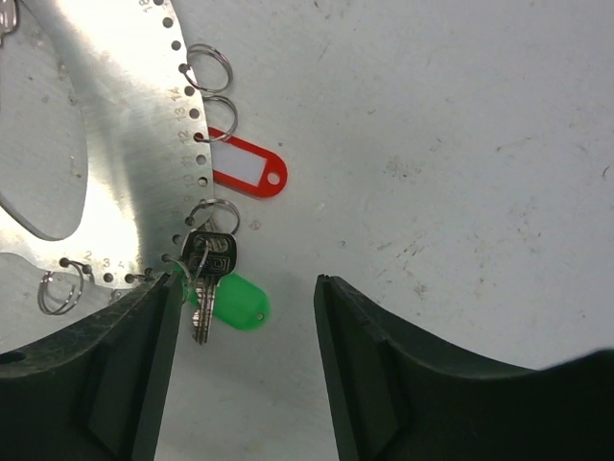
The photo places the green-tagged key at (242, 309) at a depth of 7.7 inches.
Edge to edge, the green-tagged key at (242, 309) spans 1.1 inches.
